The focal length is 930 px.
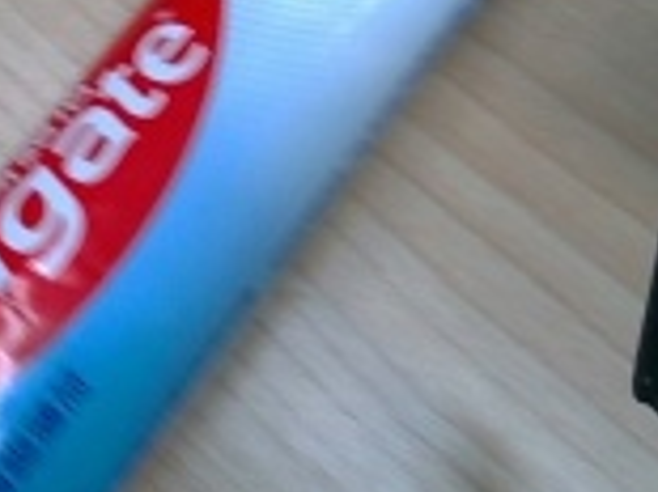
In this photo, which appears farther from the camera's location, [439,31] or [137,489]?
[439,31]

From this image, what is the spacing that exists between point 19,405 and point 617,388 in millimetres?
86

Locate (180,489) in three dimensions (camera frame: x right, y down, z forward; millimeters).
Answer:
(-21, 34, 130)

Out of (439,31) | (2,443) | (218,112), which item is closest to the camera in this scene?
(2,443)

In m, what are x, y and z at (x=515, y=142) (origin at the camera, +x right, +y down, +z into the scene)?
(0.030, -0.017, 0.160)

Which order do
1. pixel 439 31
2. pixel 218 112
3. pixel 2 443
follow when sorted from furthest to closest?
pixel 439 31
pixel 218 112
pixel 2 443

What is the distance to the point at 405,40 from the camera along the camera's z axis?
14.4 cm

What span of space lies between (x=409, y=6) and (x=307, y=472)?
71mm

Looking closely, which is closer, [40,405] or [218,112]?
[40,405]

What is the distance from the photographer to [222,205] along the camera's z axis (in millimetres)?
119

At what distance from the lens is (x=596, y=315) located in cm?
14.8

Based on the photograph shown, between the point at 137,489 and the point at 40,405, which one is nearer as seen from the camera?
the point at 40,405

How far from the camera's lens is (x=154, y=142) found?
118 millimetres

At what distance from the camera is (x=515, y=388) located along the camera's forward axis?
14.2cm

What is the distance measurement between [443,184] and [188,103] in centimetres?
5.0

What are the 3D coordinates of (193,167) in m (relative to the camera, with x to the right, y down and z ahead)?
(-0.018, -0.010, 0.118)

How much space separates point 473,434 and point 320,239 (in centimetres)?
3.6

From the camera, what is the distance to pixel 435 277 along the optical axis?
0.148 meters

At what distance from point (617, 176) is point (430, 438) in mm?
54

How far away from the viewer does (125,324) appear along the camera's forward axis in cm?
10.8

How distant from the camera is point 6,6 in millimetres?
164

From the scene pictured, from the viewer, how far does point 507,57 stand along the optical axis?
168 millimetres

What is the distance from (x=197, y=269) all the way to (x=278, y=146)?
0.022 m
